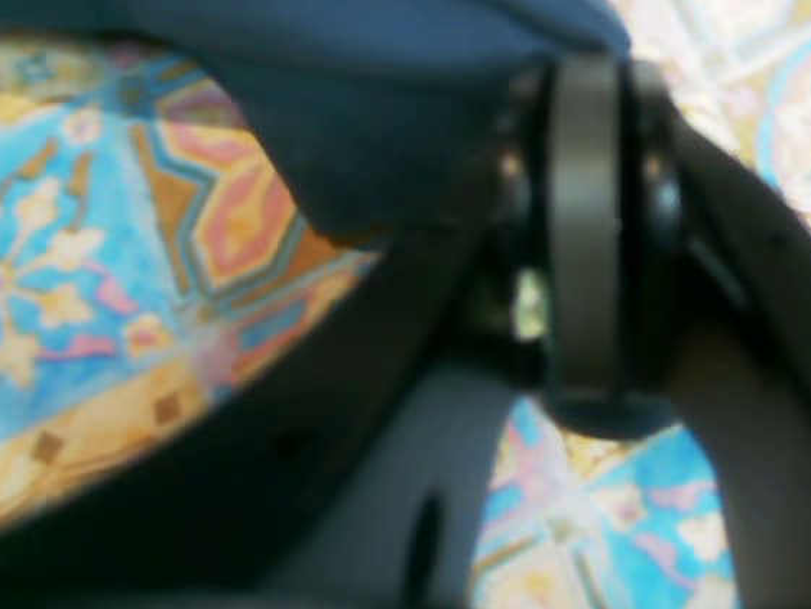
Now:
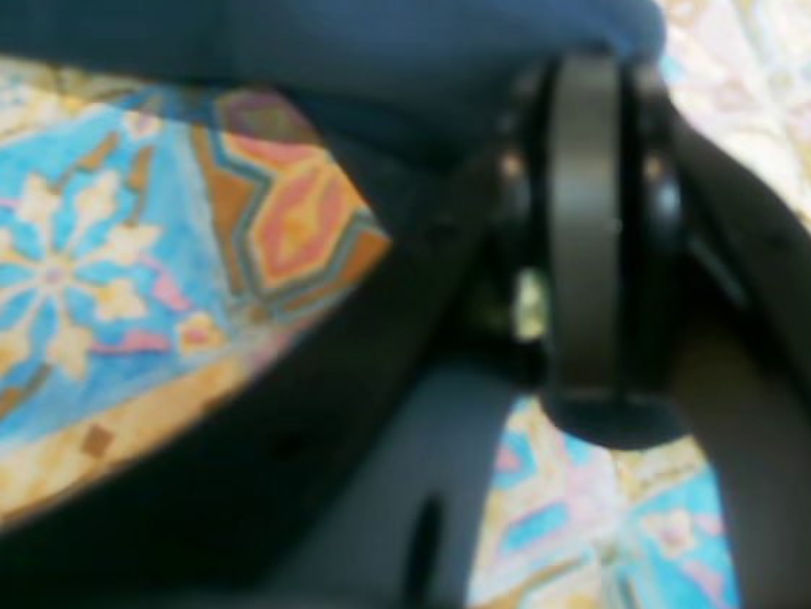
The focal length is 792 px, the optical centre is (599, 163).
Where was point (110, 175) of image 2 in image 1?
[50, 182]
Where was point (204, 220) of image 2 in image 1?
[148, 222]
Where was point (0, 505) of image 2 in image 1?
out of view
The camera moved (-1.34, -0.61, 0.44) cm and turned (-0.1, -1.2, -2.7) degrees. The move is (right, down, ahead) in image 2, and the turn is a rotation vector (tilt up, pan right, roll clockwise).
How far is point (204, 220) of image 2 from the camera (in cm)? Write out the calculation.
In image 1: (148, 222)
Lens distortion: small
With the camera's turn undone = (148, 222) rotated by (0.1, 1.2, 2.7) degrees = (168, 199)
Parallax in x = 168 − 204 = -36 px
Pixels from centre = 168 − 599 = -431 px
Depth = (focal length × move right − pixels from centre × move ahead) ÷ parallax = (792 × (-1.34) − (-431) × 0.44) ÷ (-36) = (-1061.28 − (-189.64)) ÷ (-36) = -871.64 ÷ (-36) = 24.2 cm
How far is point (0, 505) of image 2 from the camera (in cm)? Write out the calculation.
In image 1: out of view, so can't triangulate
Estimated depth ≈ 22.1 cm
